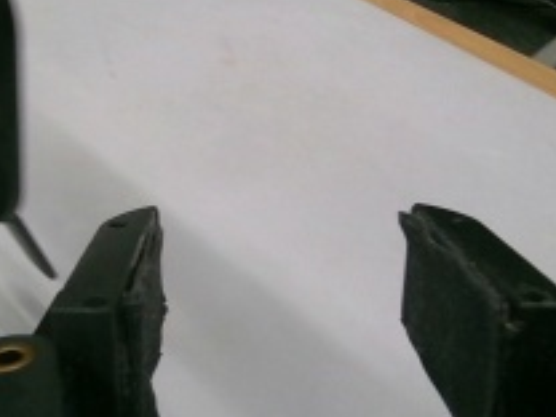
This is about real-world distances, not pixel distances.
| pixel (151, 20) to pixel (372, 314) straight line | 24.5 centimeters |
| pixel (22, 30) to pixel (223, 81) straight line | 13.6 centimeters |
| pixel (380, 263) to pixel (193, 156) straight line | 11.0 centimeters |
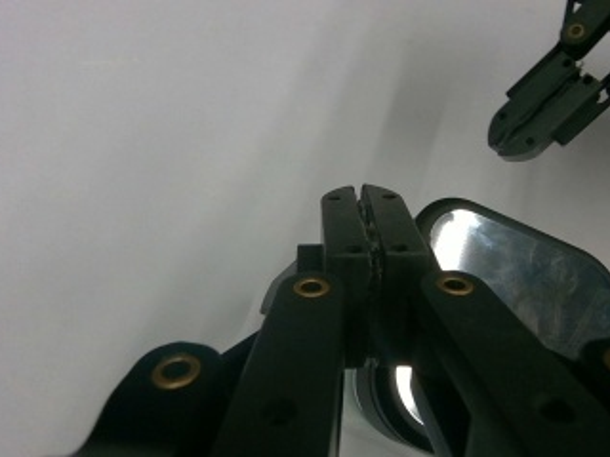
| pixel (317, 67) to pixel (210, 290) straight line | 14.9 centimeters |
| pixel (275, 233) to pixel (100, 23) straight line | 15.3 centimeters |
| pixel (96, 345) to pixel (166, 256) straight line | 4.6 centimeters |
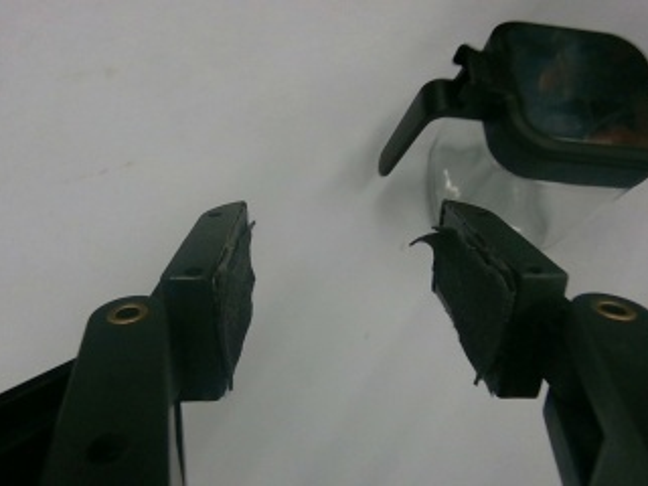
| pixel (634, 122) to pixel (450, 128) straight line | 11.6 centimeters |
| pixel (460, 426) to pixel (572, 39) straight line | 17.6 centimeters |
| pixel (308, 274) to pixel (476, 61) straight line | 12.1 centimeters |
